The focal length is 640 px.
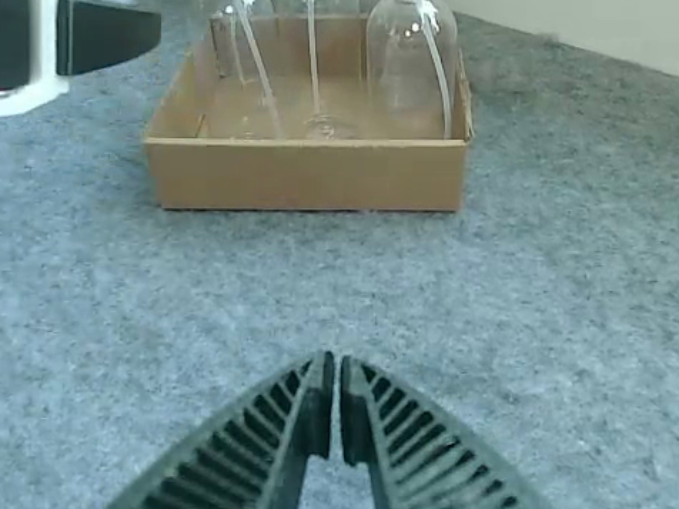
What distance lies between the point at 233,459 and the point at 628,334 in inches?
8.17

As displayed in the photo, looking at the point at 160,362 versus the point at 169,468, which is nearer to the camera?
the point at 169,468

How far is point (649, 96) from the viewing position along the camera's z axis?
39.8 centimetres

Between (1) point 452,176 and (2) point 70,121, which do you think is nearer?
(1) point 452,176

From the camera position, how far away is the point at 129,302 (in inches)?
11.14

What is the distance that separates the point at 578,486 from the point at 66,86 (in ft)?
0.686

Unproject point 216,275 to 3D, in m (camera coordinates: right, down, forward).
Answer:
(-0.055, 0.010, 0.293)

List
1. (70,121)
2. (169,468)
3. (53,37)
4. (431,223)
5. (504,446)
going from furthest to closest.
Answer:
(70,121)
(431,223)
(504,446)
(53,37)
(169,468)

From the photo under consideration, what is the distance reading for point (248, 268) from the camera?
0.295m

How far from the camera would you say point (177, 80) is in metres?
0.352

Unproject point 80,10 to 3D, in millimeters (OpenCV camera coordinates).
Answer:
(-78, -74, 200)

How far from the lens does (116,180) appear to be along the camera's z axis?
352mm

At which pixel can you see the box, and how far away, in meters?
(310, 174), 0.306 meters

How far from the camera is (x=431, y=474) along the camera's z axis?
9.2 centimetres

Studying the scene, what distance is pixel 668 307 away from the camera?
0.872 ft

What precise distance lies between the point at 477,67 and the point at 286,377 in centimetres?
36.9

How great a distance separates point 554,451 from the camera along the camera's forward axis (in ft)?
0.720

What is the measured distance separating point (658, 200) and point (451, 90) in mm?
122
